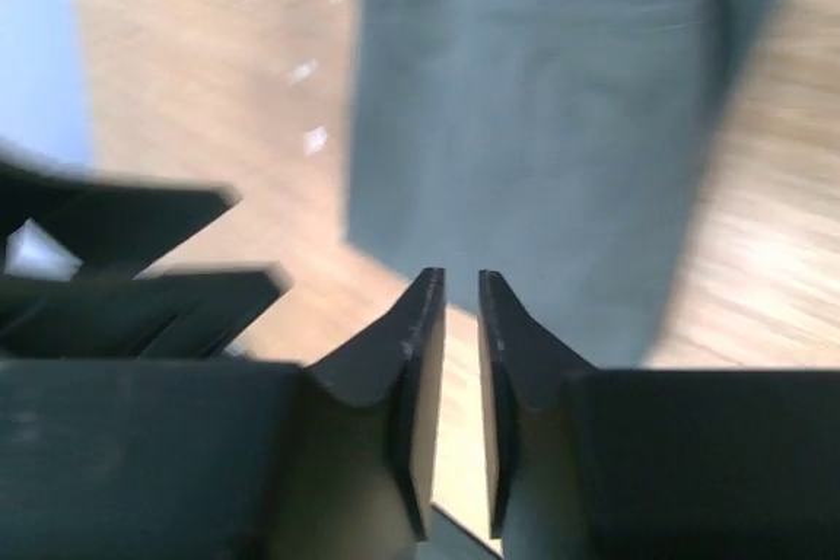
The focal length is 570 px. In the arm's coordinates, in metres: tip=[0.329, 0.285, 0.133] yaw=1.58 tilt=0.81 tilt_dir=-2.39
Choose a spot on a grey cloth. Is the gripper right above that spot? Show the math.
Grey cloth: pixel (565, 12)
Where the gripper would land: (624, 182)
Offset right in the picture: about -0.030 m
Offset up in the picture: about 0.068 m
Picture right, in the arm's axes = (cos(yaw), sin(yaw)) = (cos(1.58), sin(1.58)) = (-0.009, 1.000)
Picture up, in the arm's axes = (-sin(yaw), cos(yaw)) = (-1.000, -0.009)
Move = offset right * picture right + offset up * picture up = -0.030 * (-0.009, 1.000) + 0.068 * (-1.000, -0.009) = (-0.068, -0.031) m
Target = tip + move = (0.329, 0.285) + (-0.068, -0.031) = (0.261, 0.254) m
Length of the move = sqrt((-0.068)^2 + (-0.031)^2) = 0.075 m
Lined up (within 0.02 m)? 0.075 >= 0.02, so no
